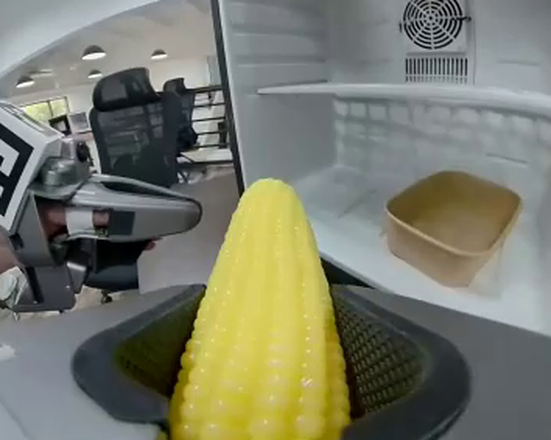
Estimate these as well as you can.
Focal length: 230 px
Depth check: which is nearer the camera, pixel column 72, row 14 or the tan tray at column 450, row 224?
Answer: tan tray at column 450, row 224
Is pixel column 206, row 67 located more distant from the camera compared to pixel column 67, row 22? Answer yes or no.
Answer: yes
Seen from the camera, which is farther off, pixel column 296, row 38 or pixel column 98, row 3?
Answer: pixel column 98, row 3
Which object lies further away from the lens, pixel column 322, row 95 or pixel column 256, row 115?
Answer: pixel column 322, row 95
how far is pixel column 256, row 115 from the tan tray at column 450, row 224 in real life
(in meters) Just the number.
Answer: 0.294
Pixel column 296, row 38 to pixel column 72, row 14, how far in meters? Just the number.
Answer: 4.036
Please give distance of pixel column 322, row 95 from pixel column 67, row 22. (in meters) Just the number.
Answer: 4.147
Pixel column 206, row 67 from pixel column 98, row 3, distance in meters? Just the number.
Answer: 2.056
